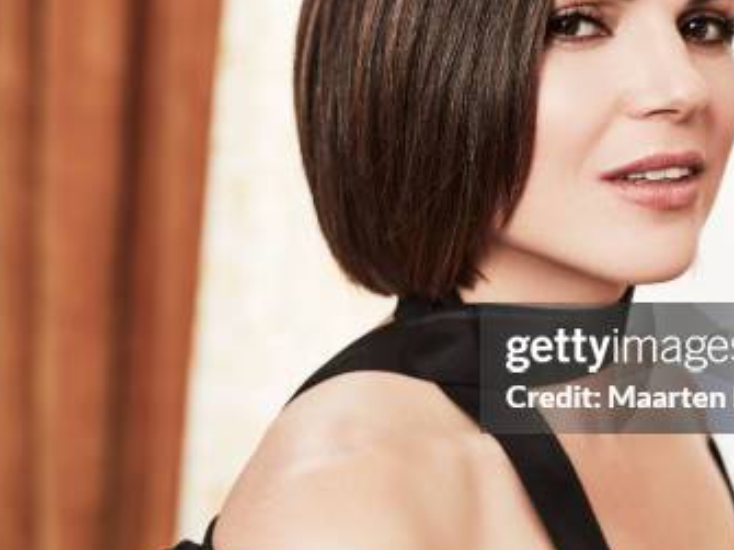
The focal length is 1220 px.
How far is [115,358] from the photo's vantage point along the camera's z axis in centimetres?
182

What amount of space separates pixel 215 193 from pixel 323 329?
32cm

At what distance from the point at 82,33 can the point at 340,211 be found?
1037mm

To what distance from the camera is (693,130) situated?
772 mm

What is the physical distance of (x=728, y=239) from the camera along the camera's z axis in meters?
1.03

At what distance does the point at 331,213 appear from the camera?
0.88 metres

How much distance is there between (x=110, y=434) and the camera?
6.01 feet

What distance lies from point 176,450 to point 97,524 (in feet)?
0.75

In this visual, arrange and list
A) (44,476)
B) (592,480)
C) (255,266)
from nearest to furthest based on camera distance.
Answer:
(592,480) < (255,266) < (44,476)

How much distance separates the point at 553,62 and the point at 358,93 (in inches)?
5.1

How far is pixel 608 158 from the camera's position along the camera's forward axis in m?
0.76

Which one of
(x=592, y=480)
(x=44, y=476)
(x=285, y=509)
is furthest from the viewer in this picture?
(x=44, y=476)

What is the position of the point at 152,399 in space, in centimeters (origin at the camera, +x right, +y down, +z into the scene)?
(-31, 18, 178)

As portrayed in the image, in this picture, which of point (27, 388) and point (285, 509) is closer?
point (285, 509)

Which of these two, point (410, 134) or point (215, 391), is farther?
point (215, 391)

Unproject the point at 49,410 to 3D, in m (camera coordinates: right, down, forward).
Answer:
(-0.48, 0.20, 1.84)

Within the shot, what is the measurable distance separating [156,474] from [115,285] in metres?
0.29

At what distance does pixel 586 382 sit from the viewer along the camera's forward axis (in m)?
0.87

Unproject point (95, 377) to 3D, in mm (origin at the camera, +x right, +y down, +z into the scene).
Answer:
(-403, 152, 1812)

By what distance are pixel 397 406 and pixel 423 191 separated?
0.47 ft

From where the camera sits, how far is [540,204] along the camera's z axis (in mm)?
787

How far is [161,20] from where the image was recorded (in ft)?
5.70

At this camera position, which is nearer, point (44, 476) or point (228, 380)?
point (228, 380)
